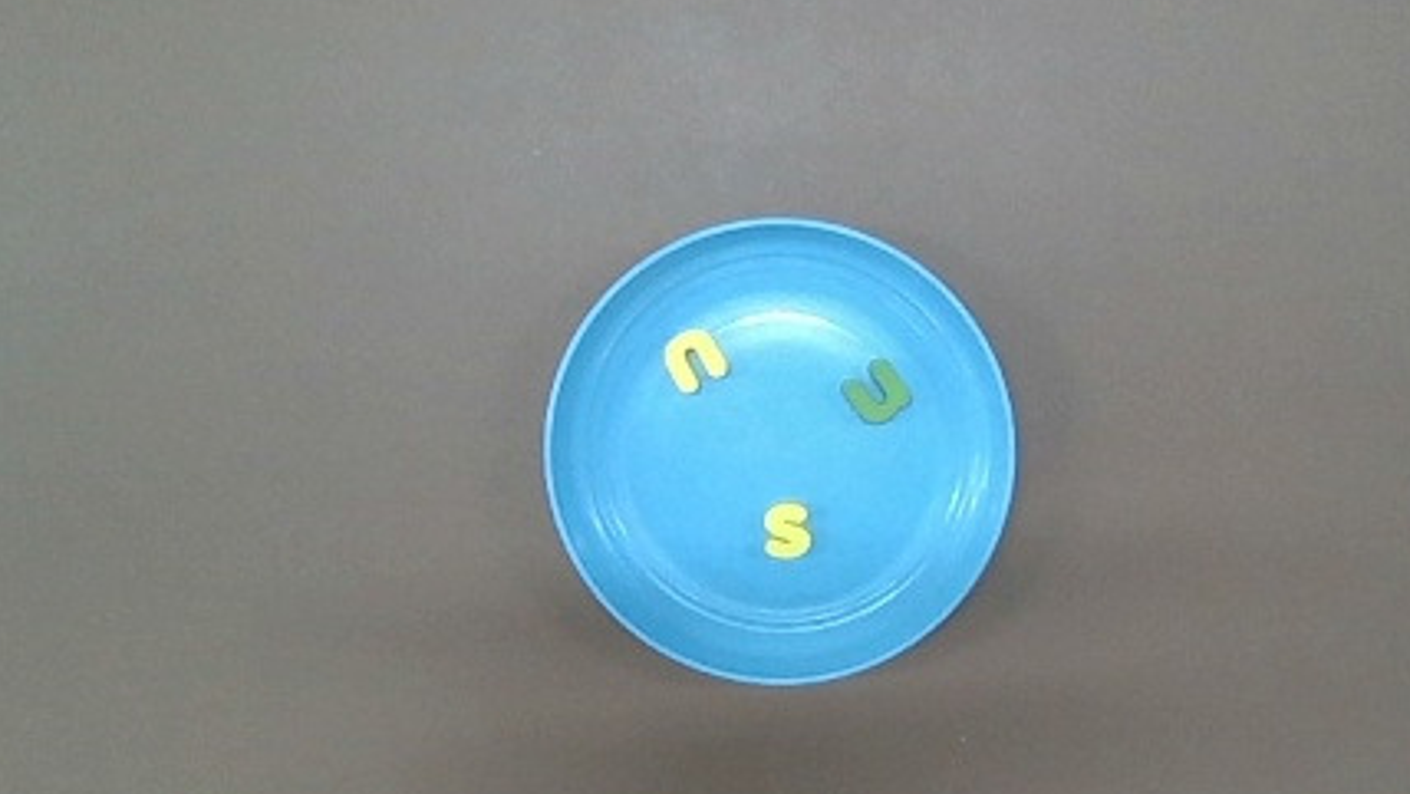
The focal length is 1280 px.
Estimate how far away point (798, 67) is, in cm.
53.5
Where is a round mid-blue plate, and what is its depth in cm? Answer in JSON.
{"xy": [775, 416], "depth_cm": 55.1}
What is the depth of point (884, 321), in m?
0.54
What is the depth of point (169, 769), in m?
0.58
